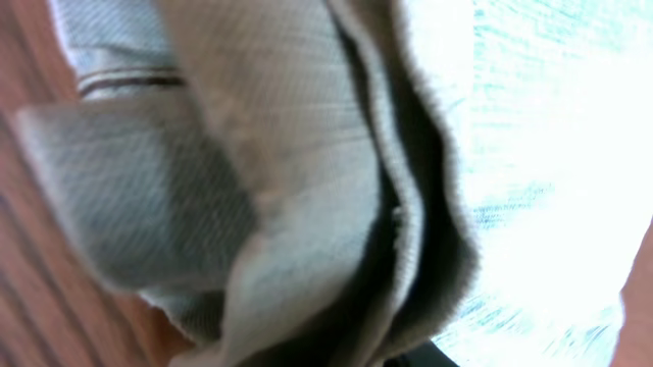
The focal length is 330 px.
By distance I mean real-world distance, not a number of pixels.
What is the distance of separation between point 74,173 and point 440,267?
85 millimetres

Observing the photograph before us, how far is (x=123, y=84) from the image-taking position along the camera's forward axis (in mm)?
74

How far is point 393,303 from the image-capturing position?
7.6cm

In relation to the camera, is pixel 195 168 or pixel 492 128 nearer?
pixel 195 168

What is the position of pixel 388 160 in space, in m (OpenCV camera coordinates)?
(0.015, -0.006, 0.080)

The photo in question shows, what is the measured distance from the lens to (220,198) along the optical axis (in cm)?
7.5

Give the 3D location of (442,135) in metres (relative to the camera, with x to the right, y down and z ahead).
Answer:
(0.031, -0.013, 0.088)

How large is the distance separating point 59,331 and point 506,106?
15.3 cm

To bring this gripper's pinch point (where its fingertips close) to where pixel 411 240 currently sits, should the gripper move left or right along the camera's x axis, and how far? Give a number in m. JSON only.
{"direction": "right", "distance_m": 0.021}

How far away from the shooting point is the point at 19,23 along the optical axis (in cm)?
6.7

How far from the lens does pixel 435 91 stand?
8.7 cm

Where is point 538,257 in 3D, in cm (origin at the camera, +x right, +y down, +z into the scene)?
(9.5, 3.3, 14.8)

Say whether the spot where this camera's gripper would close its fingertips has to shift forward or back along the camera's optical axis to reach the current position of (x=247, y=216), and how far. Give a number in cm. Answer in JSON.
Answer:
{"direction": "back", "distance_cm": 2.0}

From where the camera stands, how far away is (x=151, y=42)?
7.3 cm

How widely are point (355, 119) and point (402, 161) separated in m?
0.015

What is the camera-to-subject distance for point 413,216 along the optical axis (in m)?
0.079

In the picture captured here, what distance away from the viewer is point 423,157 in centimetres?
8.4

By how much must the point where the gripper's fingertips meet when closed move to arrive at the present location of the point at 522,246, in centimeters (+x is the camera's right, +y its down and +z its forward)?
(8.4, -0.8, 4.4)

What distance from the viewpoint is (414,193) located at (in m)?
0.080

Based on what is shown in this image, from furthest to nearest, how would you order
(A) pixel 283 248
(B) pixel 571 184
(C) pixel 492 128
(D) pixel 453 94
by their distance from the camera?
(B) pixel 571 184 → (C) pixel 492 128 → (D) pixel 453 94 → (A) pixel 283 248

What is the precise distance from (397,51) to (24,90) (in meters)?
0.085

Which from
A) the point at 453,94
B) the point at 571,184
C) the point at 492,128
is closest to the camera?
the point at 453,94

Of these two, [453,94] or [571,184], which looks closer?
[453,94]

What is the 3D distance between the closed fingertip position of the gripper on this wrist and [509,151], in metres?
0.089

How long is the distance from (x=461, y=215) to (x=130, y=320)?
0.307 feet

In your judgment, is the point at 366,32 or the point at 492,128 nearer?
the point at 366,32
